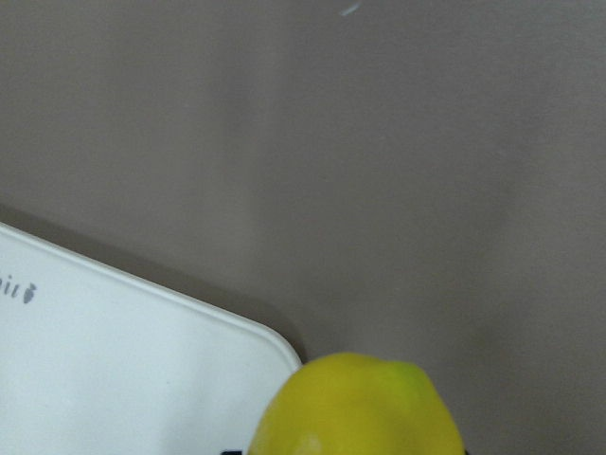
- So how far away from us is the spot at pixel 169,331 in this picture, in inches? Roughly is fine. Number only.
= 10
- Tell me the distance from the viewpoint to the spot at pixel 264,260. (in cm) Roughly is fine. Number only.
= 24
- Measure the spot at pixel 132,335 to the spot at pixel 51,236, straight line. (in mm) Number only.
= 82
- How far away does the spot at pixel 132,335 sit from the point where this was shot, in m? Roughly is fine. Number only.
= 0.27
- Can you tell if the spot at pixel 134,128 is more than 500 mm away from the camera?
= no
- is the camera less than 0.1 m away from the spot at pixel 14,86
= no
